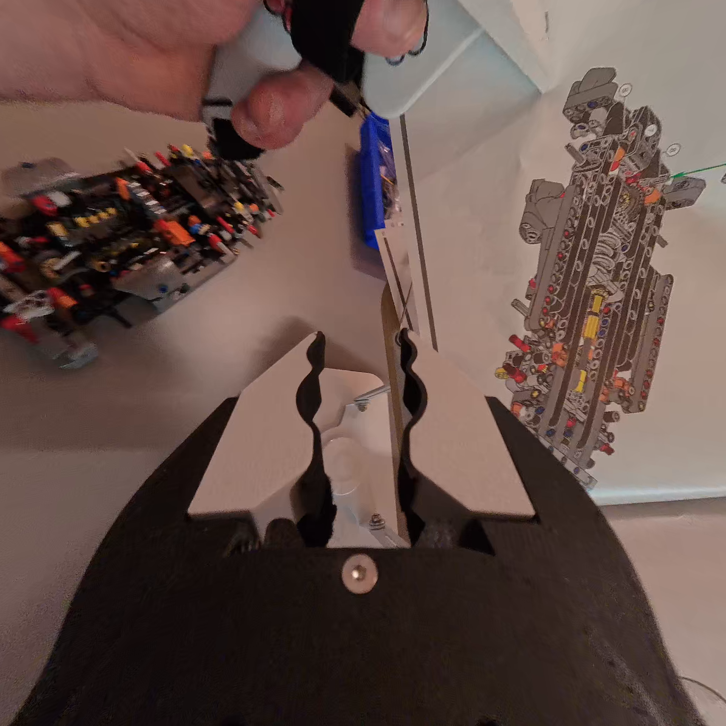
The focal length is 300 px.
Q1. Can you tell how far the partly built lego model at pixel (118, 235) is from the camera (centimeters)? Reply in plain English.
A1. In this image, the depth of the partly built lego model at pixel (118, 235) is roughly 24.6 cm.

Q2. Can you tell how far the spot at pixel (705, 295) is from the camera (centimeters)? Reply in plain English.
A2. In this image, the depth of the spot at pixel (705, 295) is roughly 14.4 cm.

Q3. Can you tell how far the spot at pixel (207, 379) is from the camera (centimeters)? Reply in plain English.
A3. In this image, the depth of the spot at pixel (207, 379) is roughly 28.9 cm.

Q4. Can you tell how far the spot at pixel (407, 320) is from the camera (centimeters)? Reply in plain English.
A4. In this image, the depth of the spot at pixel (407, 320) is roughly 20.2 cm.

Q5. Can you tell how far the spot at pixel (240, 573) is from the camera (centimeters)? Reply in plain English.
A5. In this image, the depth of the spot at pixel (240, 573) is roughly 4.9 cm.

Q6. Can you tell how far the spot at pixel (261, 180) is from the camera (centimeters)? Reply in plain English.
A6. In this image, the depth of the spot at pixel (261, 180) is roughly 33.7 cm.

